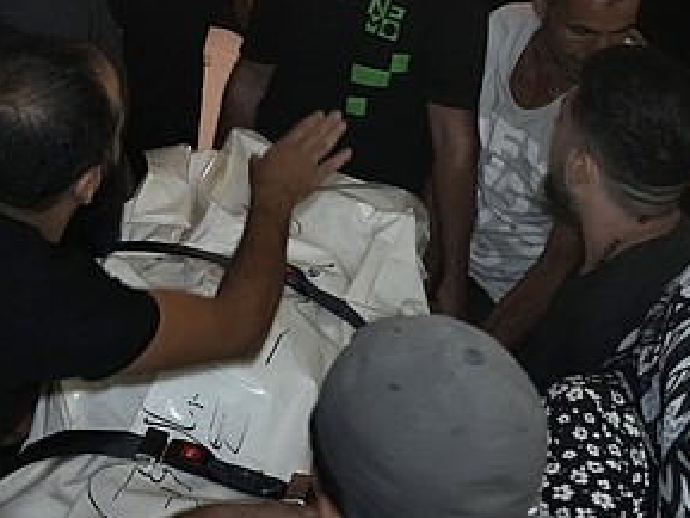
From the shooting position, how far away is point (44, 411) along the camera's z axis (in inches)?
76.7

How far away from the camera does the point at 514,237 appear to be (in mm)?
2771

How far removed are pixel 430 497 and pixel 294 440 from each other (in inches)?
32.6

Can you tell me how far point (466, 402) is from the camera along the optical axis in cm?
114

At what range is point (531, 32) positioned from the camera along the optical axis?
9.39ft

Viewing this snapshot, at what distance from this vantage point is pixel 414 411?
1.13 metres

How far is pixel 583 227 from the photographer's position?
2238mm

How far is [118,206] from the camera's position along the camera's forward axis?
7.58 feet

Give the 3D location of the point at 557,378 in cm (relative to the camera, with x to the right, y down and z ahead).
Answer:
(36, 20, 222)

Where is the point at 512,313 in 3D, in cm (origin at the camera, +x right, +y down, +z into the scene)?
(32, 11, 254)

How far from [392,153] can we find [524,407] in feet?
5.54

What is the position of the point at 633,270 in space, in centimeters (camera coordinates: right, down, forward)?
(46, 2, 211)

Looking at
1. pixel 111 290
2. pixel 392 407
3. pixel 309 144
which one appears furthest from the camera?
pixel 309 144

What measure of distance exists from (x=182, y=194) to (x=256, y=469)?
644mm

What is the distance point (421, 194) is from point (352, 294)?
74 centimetres

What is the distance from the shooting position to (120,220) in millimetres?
2304

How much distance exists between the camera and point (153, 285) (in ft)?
6.92

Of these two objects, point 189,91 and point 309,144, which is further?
point 189,91

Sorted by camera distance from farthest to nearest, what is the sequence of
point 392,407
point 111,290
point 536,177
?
point 536,177, point 111,290, point 392,407

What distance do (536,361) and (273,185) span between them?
0.58 m

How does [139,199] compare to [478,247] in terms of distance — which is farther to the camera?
[478,247]

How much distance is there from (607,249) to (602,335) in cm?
16
